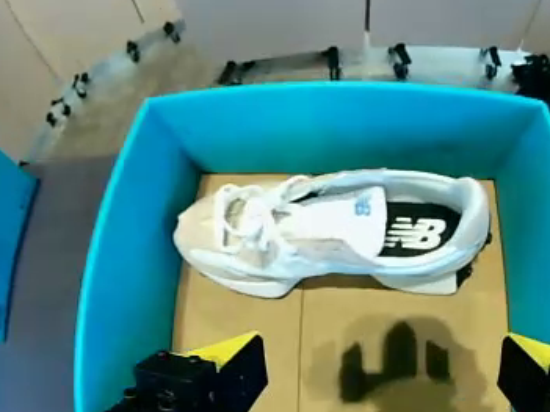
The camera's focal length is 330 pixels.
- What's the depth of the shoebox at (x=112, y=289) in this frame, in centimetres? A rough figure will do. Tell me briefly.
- The estimated depth of the shoebox at (x=112, y=289) from the camera is 25 cm.
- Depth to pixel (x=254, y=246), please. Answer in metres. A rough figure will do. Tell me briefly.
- The estimated depth of pixel (x=254, y=246) from the camera is 0.26 m.
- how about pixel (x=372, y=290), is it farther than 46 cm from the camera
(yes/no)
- No.
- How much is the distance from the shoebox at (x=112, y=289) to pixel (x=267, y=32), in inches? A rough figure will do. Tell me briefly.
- The vector from the shoebox at (x=112, y=289) to pixel (x=267, y=32) has a length of 56 in.
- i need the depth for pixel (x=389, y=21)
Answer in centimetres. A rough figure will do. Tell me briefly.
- The depth of pixel (x=389, y=21) is 125 cm.
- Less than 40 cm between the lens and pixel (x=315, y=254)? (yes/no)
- Yes.
